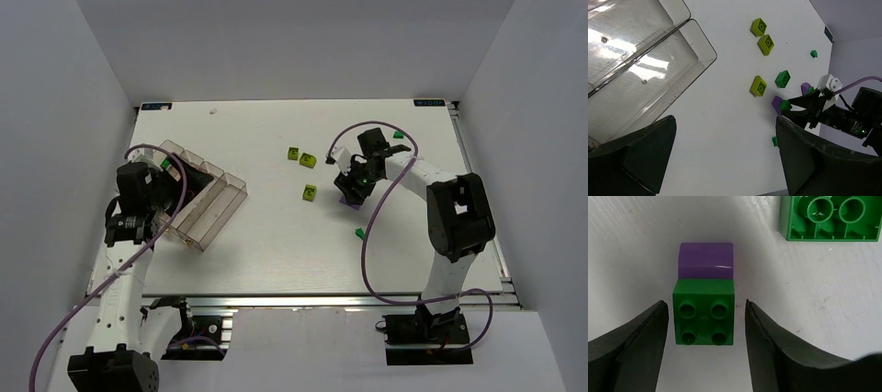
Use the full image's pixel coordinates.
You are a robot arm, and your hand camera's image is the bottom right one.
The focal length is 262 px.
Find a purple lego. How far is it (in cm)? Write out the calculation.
Location: (707, 260)
Endpoints: (678, 260), (733, 260)
Size in the image = 733 − 678 = 55 px
Physical size ≈ 3.2 cm
Distance = focal length × physical size ÷ size in the image = 262 × 3.2 ÷ 55 = 15.2 cm
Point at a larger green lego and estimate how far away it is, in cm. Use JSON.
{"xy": [834, 209], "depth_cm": 13.2}
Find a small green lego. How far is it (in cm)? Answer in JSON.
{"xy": [704, 311], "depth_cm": 13.3}
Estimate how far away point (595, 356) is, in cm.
7.2
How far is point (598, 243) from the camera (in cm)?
16.1
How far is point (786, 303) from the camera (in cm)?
17.4
